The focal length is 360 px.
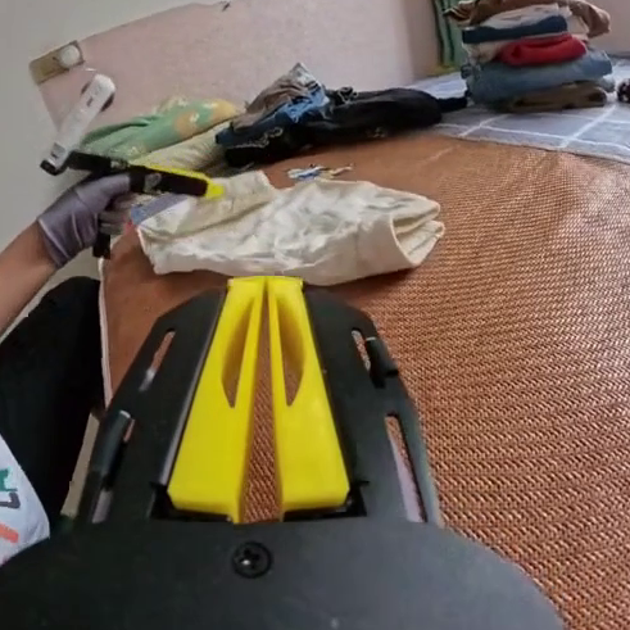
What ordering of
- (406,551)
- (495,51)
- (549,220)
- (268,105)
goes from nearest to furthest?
(406,551) < (549,220) < (495,51) < (268,105)

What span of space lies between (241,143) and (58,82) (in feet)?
3.442

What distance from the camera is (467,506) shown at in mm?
218

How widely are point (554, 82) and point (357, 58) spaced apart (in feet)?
5.293

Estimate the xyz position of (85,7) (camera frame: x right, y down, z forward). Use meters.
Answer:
(-1.056, -1.445, 1.087)

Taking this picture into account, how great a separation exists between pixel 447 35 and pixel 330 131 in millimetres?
2203

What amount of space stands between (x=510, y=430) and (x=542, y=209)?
40.1 centimetres

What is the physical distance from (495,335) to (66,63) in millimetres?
1965

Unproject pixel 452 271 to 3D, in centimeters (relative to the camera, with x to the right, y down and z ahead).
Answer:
(16.8, -5.1, 42.5)

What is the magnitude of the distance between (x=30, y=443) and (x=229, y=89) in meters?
1.851

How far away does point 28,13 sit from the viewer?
3.121 ft

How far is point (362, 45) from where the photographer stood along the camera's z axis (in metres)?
1.983

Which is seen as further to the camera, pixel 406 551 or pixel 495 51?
pixel 495 51

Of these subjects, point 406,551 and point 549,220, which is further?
point 549,220

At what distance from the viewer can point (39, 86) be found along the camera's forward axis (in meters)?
1.149

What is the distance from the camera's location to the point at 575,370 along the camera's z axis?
10.48 inches

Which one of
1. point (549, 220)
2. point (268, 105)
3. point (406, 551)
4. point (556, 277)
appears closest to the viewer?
point (406, 551)

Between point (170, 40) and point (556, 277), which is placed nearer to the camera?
point (556, 277)

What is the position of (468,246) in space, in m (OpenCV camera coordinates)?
(0.208, -0.088, 0.459)

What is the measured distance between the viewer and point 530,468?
0.222 m

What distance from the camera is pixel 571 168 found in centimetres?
56.4

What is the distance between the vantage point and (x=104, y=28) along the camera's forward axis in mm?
1191

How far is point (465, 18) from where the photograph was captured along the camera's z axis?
1.001m
